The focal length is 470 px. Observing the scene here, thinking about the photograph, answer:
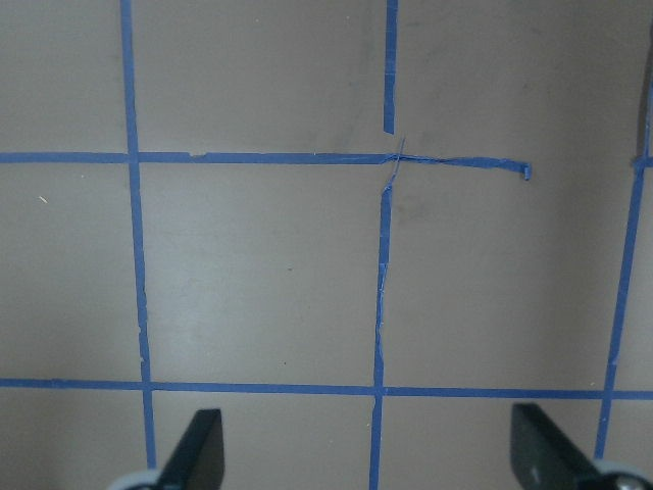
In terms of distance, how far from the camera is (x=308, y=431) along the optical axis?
1.665ft

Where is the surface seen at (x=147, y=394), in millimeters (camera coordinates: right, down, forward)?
(-192, 157, 504)

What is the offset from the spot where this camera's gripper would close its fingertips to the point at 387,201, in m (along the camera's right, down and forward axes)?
(0.045, -0.101, 0.297)

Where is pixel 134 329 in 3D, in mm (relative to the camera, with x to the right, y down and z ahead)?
(-200, 85, 489)

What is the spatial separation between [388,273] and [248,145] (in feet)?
0.603

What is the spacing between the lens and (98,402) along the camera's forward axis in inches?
19.96

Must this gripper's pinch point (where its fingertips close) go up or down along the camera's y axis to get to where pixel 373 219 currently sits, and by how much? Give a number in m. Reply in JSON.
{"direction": "up", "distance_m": 0.084}

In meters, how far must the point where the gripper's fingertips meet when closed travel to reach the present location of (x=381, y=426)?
0.372

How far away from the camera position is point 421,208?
45.8 cm

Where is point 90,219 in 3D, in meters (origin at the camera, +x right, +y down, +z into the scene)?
(-0.235, -0.026, 0.468)

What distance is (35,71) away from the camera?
0.441m

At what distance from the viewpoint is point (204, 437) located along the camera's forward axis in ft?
0.415

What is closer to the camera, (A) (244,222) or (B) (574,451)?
(B) (574,451)

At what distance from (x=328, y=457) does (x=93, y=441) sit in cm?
25.7

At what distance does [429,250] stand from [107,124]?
1.088 feet

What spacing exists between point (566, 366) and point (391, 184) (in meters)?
0.263

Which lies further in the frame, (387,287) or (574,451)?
(387,287)

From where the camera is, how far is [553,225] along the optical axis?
0.458 meters

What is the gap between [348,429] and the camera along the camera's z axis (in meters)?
0.506

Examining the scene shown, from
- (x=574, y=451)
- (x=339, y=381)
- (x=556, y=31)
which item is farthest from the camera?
(x=339, y=381)

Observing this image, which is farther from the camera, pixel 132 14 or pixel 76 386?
pixel 76 386

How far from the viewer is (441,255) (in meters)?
0.466

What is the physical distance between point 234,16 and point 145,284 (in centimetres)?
27.1

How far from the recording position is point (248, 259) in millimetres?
472

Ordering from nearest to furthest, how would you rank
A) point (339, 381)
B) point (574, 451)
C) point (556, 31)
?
point (574, 451), point (556, 31), point (339, 381)

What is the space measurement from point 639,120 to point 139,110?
0.466 metres

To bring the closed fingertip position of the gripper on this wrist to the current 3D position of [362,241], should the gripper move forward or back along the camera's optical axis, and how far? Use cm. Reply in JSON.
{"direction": "forward", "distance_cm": 30.5}
